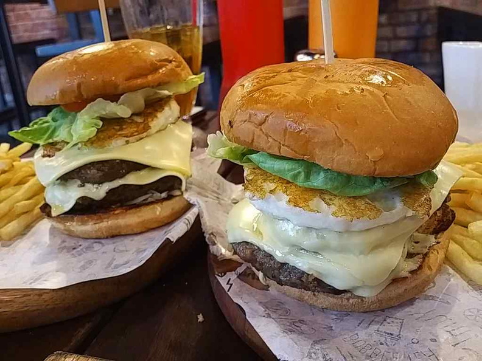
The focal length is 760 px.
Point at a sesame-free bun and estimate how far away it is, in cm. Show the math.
Location: (342, 115)
Edges: (222, 106), (457, 126)
Size in pixels = √((457 - 222)² + (126 - 106)²) = 236 px
Real size ≈ 10.5 cm
Depth = focal length × real size / size in pixels = 760 × 10.5 / 236 = 33.8 cm
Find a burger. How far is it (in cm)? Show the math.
Location: (339, 179)
Edges: (305, 62), (380, 309)
Size in pixels = √((380 - 305)² + (309 - 62)²) = 258 px
Real size ≈ 11.8 cm
Depth = focal length × real size / size in pixels = 760 × 11.8 / 258 = 34.8 cm
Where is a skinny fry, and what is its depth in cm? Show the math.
Location: (28, 204)
Edges: (14, 211), (43, 197)
Size in pixels = √((43 - 14)² + (211 - 197)²) = 32 px
Real size ≈ 2.0 cm
Depth = focal length × real size / size in pixels = 760 × 2.0 / 32 = 47.5 cm
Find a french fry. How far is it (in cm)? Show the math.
Location: (20, 175)
Edges: (5, 186), (31, 168)
Size in pixels = √((31 - 5)² + (186 - 168)²) = 32 px
Real size ≈ 2.1 cm
Depth = focal length × real size / size in pixels = 760 × 2.1 / 32 = 49.9 cm
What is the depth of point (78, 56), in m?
0.447
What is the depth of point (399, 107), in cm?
33.5
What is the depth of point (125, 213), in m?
0.450
